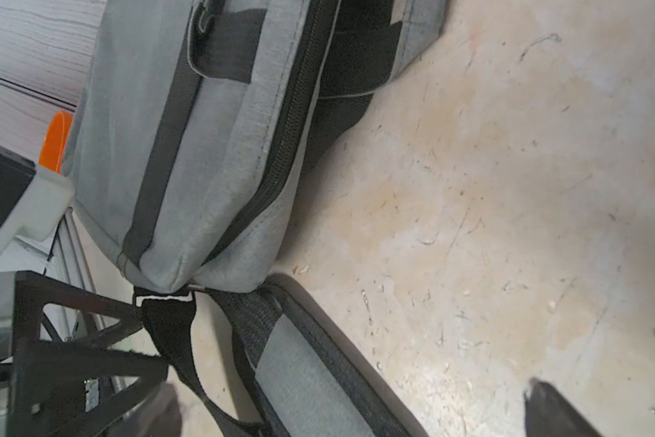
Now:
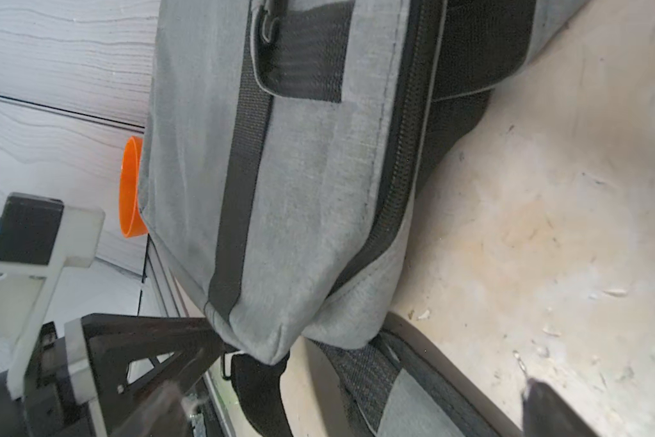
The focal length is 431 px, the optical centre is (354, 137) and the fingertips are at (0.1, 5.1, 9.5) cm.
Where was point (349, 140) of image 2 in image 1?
[252, 108]
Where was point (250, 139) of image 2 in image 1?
[178, 112]
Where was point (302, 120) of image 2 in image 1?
[221, 96]
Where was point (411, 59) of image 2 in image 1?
[303, 56]
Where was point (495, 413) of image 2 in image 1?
[343, 340]
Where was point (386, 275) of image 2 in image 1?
[274, 223]
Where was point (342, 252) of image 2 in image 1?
[238, 193]
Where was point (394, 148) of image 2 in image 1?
[284, 117]
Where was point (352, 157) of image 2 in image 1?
[253, 121]
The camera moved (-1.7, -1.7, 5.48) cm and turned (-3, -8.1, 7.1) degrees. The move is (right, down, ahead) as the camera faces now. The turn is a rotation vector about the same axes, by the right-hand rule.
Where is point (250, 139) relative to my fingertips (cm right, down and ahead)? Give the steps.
Same point in image 1: (178, 112)
Lens distortion: small, but non-square pixels can throw off triangulation
Depth: about 21.0 cm
Right of the camera = (x - centre x) * depth / focal length = (250 - 354) * 21.0 / 431 = -5.1 cm
Down from the camera = (y - centre y) * depth / focal length = (139 - 137) * 21.0 / 431 = 0.1 cm
From the fingertips = (right, down, depth) - fingertips = (-5.1, 0.1, 21.0) - (0.1, 5.1, 9.5) = (-5.2, -5.0, 11.5) cm
Would closing now pinch that exact spot? no
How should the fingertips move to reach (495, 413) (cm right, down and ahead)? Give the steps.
Same point in image 1: (343, 340)
Lens distortion: small
With the camera's turn undone = (343, 340) rotated by (3, 8.1, -7.1) degrees = (427, 311)
Shift in y = 311 - 413 = -102 px
Pixels from centre = 311 - 137 = 174 px
Depth = (focal length * move down - pixels from centre * move ahead) / shift = (431 * (-1.7) - 174 * 5.48) / (-102) = (-732.7 - 953.52) / (-102) = -1686.22 / (-102) = 16.5 cm
Right of the camera: about 5.4 cm
Down from the camera: about 9.8 cm
From the fingertips = (right, down, depth) - fingertips = (5.4, 9.8, 16.5) - (0.1, 5.1, 9.5) = (5.3, 4.7, 7.0) cm
Would closing now pinch that exact spot? no
